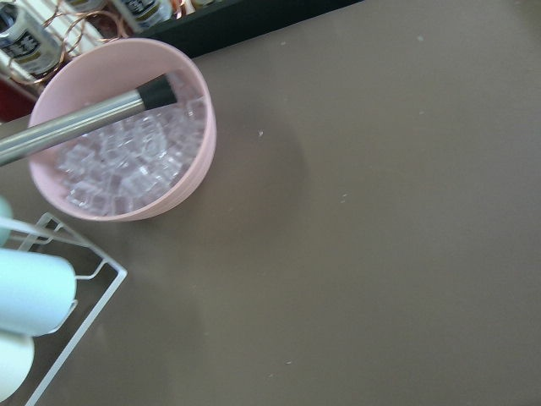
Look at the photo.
The 3D distance between the spot at pixel (199, 271) and the spot at pixel (428, 86) comes to 325 mm.
Looking through the camera, the spot at pixel (307, 193) is about 432 mm away.
In the real scene, the spot at pixel (402, 172) and the spot at pixel (307, 193) are separated by 103 mm, point to point.
A string stretched from the spot at pixel (265, 316) to the spot at pixel (299, 106) would measure 239 mm.
